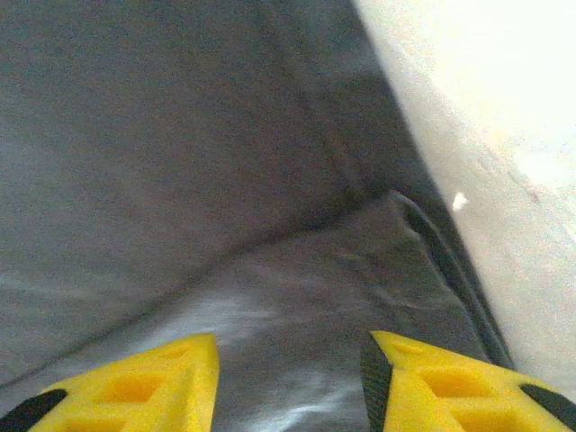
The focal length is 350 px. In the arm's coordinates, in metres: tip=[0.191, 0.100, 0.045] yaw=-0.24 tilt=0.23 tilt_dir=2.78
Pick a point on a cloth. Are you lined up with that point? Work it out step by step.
Cloth: at (225, 135)
Going straight down, the gripper lands at: (313, 270)
Gap right in the picture ≈ -0.029 m
Gap up in the picture ≈ 0.047 m
Picture right, in the arm's axes = (cos(yaw), sin(yaw)) = (cos(-0.24), sin(-0.24)) = (0.971, -0.238)
Picture up, in the arm's axes = (-sin(yaw), cos(yaw)) = (0.238, 0.971)
Move = gap right * picture right + gap up * picture up = -0.029 * (0.971, -0.238) + 0.047 * (0.238, 0.971) = (-0.017, 0.053) m
Goal = tip + move = (0.191, 0.100) + (-0.017, 0.053) = (0.174, 0.153) m
Distance to move = sqrt((-0.017)^2 + 0.053^2) = 0.056 m
Lined up (within 0.02 m)? 0.056 >= 0.02, so no
